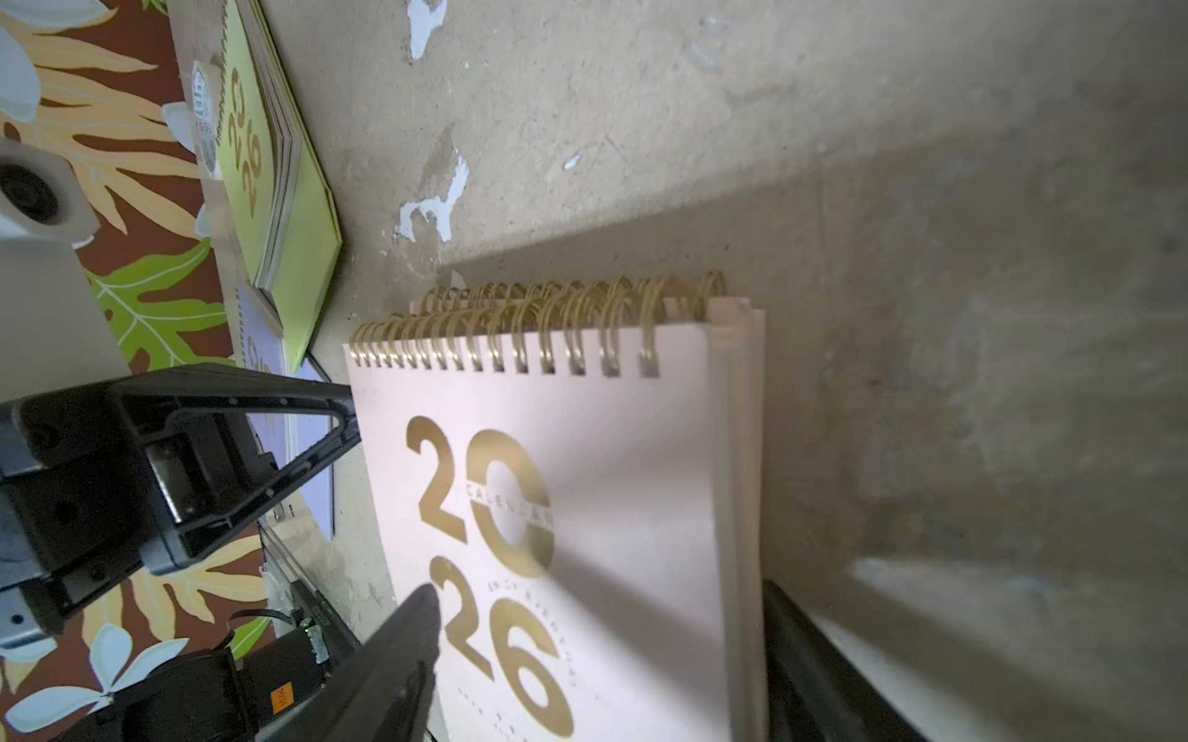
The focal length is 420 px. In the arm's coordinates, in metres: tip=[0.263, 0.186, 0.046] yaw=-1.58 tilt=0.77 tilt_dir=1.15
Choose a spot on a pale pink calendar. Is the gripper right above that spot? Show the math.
Pale pink calendar: at (579, 488)
Going straight down, the gripper lands at: (593, 607)
Error right in the image: about 0.000 m
Error up in the image: about 0.029 m
Image right, in the arm's axes = (cos(yaw), sin(yaw)) = (cos(-1.58), sin(-1.58)) = (-0.009, -1.000)
Image up, in the arm's axes = (-sin(yaw), cos(yaw)) = (1.000, -0.009)
Move = error right * image right + error up * image up = 0.000 * (-0.009, -1.000) + 0.029 * (1.000, -0.009) = (0.029, 0.000) m
Goal = tip + move = (0.263, 0.186) + (0.029, 0.000) = (0.292, 0.186) m
Length of the move = sqrt(0.029^2 + 0.000^2) = 0.029 m
Lined up (within 0.02 m)? 0.029 >= 0.02, so no
